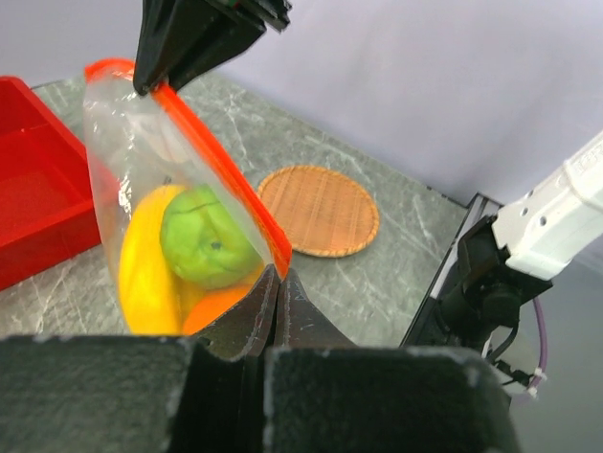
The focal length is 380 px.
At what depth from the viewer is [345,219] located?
1.771 feet

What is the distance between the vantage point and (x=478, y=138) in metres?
0.61

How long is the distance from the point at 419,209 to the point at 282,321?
1.826ft

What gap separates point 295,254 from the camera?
19.39 inches

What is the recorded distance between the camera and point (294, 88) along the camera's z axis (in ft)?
2.44

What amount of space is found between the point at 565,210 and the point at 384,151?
17.42 inches

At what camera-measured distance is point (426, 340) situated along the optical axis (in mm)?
431

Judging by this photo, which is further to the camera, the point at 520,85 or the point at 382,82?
the point at 382,82

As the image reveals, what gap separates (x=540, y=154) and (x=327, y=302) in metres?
0.41

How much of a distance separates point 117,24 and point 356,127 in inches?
19.52

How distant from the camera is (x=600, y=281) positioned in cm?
58.0

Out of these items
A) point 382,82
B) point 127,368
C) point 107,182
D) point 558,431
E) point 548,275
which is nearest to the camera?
point 127,368

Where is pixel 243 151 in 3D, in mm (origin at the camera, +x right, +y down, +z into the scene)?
(-96, -123, 620)

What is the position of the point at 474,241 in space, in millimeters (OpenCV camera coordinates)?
(178, 16, 386)

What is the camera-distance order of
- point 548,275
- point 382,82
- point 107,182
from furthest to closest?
point 382,82 > point 548,275 > point 107,182

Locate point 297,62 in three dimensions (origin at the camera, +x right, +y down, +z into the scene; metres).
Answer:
(-0.008, -0.308, 0.707)

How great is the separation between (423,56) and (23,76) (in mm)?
663

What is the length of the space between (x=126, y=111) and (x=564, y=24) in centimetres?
53.9

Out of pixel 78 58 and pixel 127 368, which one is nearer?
pixel 127 368

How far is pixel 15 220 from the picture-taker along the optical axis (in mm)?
436

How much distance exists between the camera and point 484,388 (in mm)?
31

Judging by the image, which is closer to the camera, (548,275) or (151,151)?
(151,151)

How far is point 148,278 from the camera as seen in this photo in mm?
203
